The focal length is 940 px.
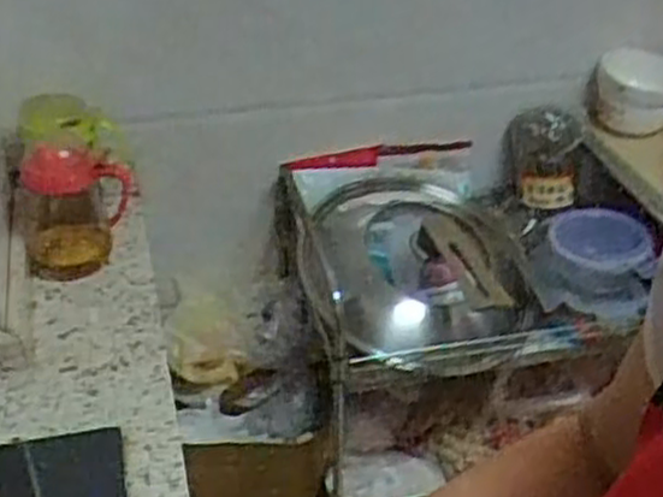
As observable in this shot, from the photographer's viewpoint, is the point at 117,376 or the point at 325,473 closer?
the point at 117,376

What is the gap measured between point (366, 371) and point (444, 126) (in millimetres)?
414

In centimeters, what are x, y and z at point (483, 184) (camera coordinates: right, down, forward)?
(21.6, -9.1, 133.3)

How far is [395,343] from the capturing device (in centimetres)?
119.2

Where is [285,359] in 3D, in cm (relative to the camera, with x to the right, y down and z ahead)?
(-6.1, 14.8, 125.4)

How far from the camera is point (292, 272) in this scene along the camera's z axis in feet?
4.117

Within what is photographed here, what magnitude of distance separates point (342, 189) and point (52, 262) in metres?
0.411

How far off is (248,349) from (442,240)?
29.6 cm

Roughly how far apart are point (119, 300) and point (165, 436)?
0.729 ft

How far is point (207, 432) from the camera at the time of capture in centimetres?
120.6

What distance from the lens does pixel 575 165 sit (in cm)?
131.5

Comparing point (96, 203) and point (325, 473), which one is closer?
point (96, 203)

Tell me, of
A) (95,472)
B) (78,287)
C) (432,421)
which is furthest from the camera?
(432,421)

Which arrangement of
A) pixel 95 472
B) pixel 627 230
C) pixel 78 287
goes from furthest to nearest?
1. pixel 627 230
2. pixel 78 287
3. pixel 95 472

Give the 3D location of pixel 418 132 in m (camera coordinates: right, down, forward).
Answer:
(0.122, -0.163, 1.318)

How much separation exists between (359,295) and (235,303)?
17.8cm

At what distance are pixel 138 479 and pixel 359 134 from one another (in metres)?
0.631

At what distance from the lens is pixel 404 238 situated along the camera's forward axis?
4.008 feet

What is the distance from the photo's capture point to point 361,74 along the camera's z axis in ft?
3.903

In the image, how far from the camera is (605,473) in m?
0.456

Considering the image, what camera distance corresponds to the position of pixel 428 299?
3.956 feet

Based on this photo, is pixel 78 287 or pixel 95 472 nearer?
pixel 95 472

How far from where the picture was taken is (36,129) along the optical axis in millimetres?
1068
